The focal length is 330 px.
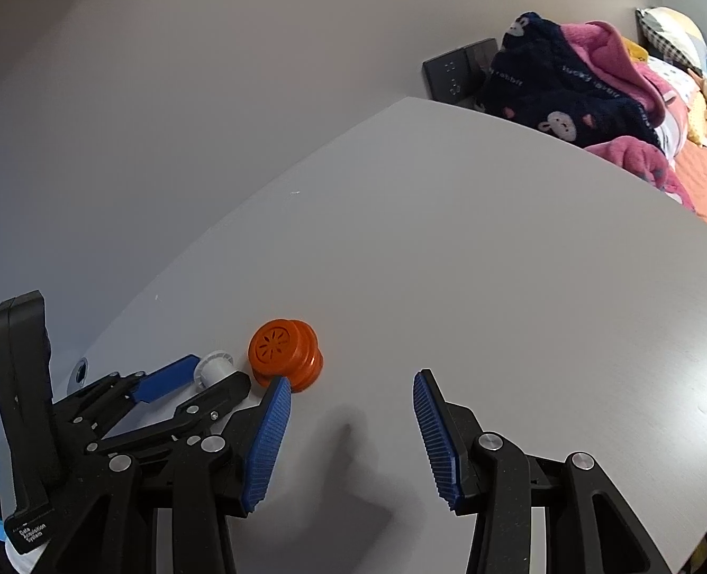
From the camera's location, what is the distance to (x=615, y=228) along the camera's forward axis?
6.73 inches

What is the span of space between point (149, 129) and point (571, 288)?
38.2cm

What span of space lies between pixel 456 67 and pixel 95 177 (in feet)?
1.62

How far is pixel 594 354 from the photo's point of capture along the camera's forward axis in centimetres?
13.7

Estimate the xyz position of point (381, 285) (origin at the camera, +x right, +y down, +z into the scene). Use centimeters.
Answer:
(1.8, -0.1, 21.6)

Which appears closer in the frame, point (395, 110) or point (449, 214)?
point (449, 214)

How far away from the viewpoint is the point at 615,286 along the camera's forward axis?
151mm

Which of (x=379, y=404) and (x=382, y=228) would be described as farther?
(x=382, y=228)

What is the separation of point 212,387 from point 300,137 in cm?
29.8

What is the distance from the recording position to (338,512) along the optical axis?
0.454 ft

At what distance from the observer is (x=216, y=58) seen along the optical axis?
24.7 cm

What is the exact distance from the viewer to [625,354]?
12.8 cm

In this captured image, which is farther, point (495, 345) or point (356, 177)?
point (356, 177)

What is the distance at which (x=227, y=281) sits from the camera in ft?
0.92

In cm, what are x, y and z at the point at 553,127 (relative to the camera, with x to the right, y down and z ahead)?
(25.3, -20.6, 31.8)

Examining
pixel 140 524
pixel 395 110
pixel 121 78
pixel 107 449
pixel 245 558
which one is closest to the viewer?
pixel 140 524

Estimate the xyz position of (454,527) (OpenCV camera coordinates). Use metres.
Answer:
(0.048, 0.112, 0.116)

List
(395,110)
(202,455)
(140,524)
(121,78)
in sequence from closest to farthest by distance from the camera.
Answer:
(140,524), (202,455), (121,78), (395,110)

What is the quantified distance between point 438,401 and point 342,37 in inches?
15.28

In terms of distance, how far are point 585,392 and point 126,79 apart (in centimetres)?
43.1

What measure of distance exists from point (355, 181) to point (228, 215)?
0.518 feet

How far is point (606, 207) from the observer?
182mm

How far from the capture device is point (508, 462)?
0.209ft
